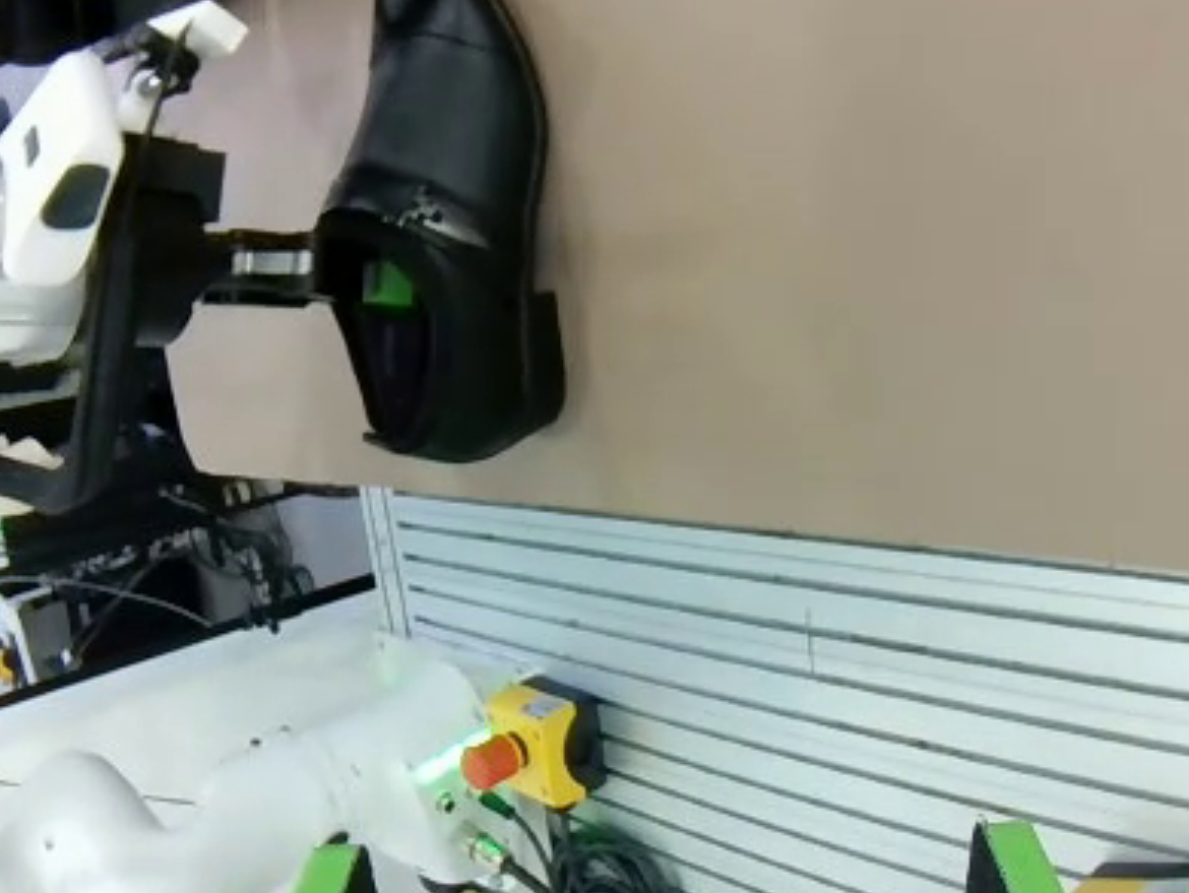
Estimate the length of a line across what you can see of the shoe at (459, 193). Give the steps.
Real span ~ 10.4 cm
Edges: (326, 202), (542, 188)
Apparent span = sqrt((542 - 326)**2 + (202 - 188)**2) = 216 px
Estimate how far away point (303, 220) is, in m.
0.706
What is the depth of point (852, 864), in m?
0.700
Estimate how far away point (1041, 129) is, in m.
0.347
